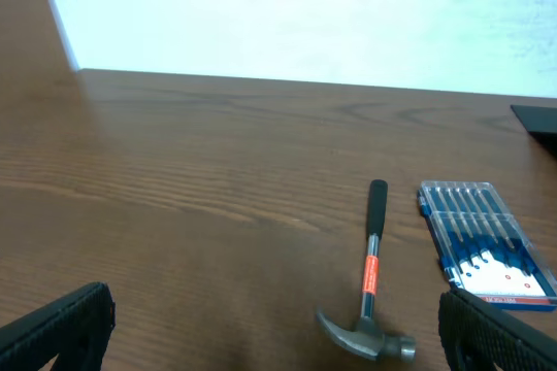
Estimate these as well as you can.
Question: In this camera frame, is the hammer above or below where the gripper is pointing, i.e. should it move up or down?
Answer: Direction: down.

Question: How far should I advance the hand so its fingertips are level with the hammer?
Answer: About 7.6 cm, forward only.

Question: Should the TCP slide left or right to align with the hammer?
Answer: Right!

